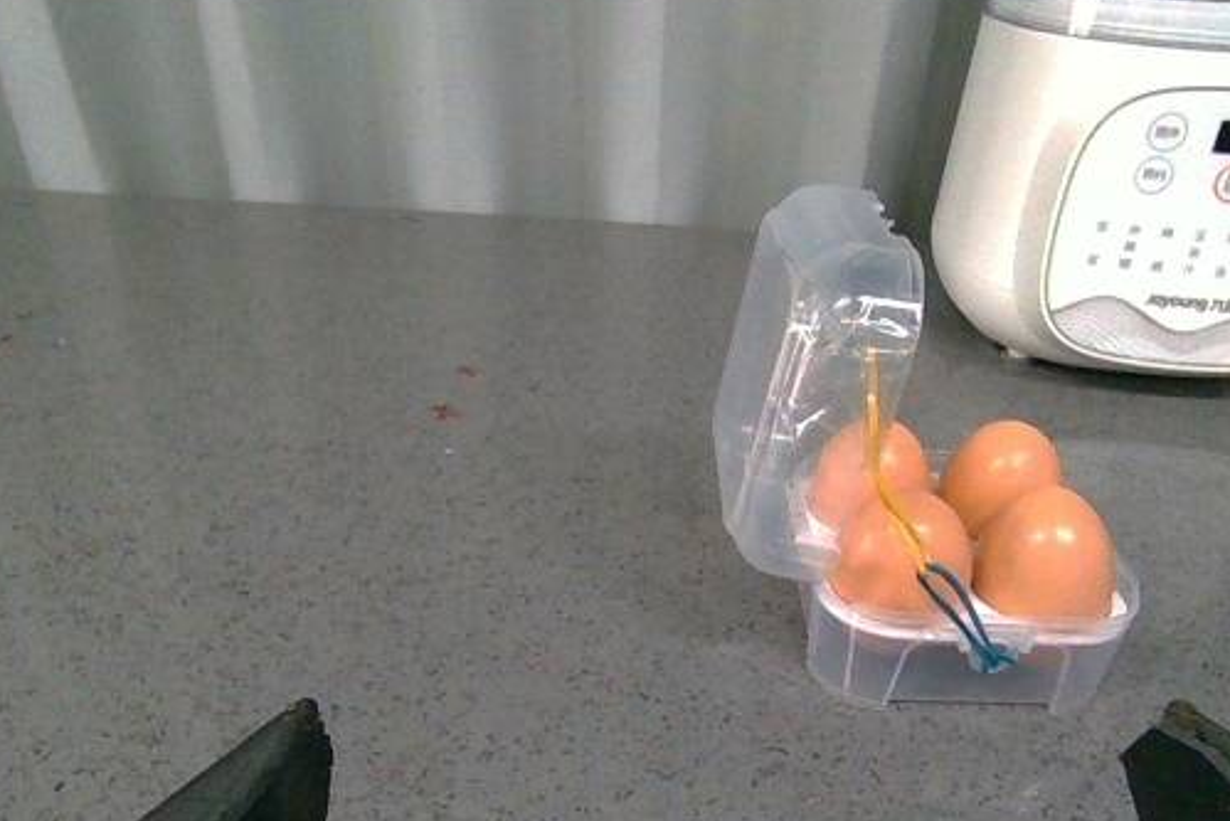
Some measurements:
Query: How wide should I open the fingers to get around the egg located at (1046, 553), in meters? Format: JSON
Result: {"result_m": 0.039}
